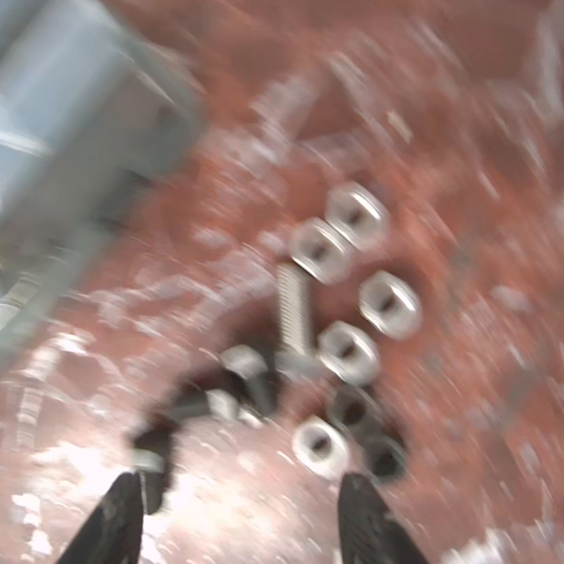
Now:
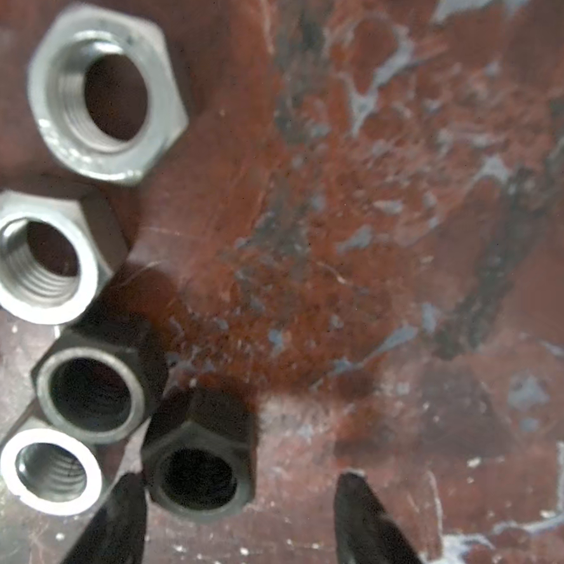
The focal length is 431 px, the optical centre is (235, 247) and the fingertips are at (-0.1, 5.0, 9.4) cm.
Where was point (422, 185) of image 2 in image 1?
[486, 352]
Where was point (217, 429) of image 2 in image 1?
[399, 440]
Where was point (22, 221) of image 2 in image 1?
[342, 332]
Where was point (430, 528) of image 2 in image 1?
[480, 522]
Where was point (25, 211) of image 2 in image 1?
[344, 328]
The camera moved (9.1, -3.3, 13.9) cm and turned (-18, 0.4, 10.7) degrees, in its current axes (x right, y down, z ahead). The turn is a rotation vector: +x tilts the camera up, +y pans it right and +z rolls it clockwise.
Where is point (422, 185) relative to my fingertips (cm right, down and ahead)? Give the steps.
In image 1: (486, 352)
Lens distortion: small
With the camera's turn undone = (486, 352) rotated by (18, -0.4, -10.7) degrees = (482, 168)
Disparity in x = 482 - 422 = 60 px
Pixels from centre = 482 - 235 = 247 px
Depth = (focal length * move right - pixels from centre * move ahead) / disparity = (431 * 9.1 - 247 * 13.9) / 60 = (3922.1 - 3433.3) / 60 = 488.8 / 60 = 8.1 cm
Right of the camera = (x - centre x) * depth / focal length = (422 - 235) * 8.1 / 431 = 3.5 cm
Down from the camera = (y - centre y) * depth / focal length = (185 - 247) * 8.1 / 431 = -1.2 cm
From the fingertips = (right, down, depth) - fingertips = (3.5, -1.2, 8.1) - (-0.1, 5.0, 9.4) = (3.6, -6.2, -1.3) cm
Between the fingers? no
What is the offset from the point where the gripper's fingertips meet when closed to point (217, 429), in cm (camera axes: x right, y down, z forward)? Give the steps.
In image 1: (399, 440)
Lens distortion: small
With the camera's turn undone = (399, 440) rotated by (18, -0.4, -10.7) degrees = (402, 264)
Disparity in x = 402 - 217 = 185 px
Pixels from centre = 402 - 235 = 167 px
Depth = (focal length * move right - pixels from centre * move ahead) / disparity = (431 * 9.1 - 167 * 13.9) / 185 = (3922.1 - 2321.3) / 185 = 1600.8 / 185 = 8.7 cm
Right of the camera ~ -0.4 cm
Down from the camera ~ 3.4 cm
From the fingertips = (right, down, depth) - fingertips = (-0.4, 3.4, 8.7) - (-0.1, 5.0, 9.4) = (-0.3, -1.6, -0.7) cm
Between the fingers? maybe
